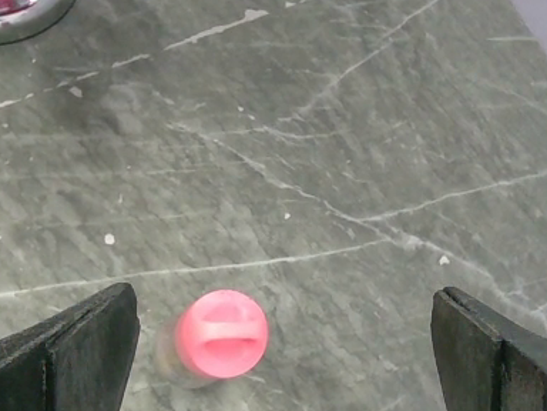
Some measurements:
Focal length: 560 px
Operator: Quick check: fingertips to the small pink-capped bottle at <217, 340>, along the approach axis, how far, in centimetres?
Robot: Still 4 cm.
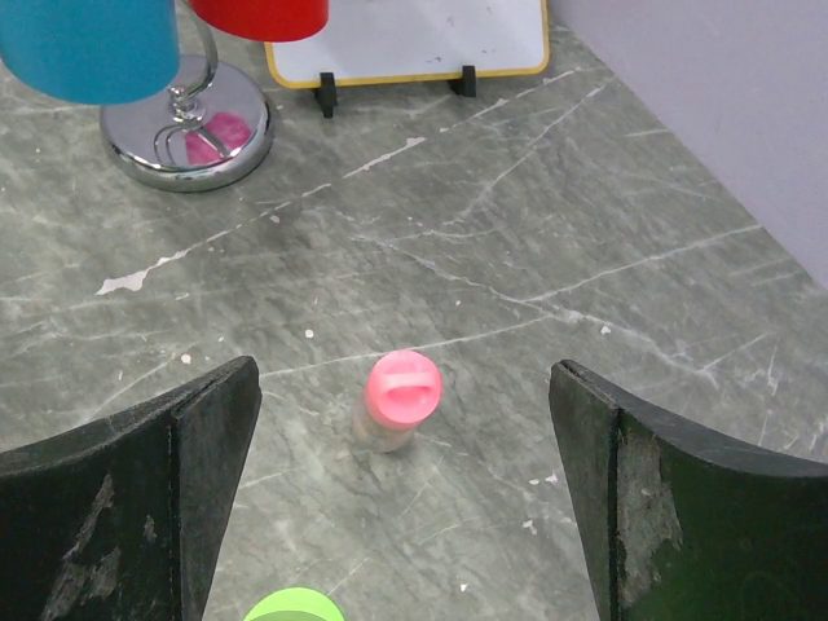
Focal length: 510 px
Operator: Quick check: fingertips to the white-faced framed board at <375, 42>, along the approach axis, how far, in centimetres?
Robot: Still 43 cm.
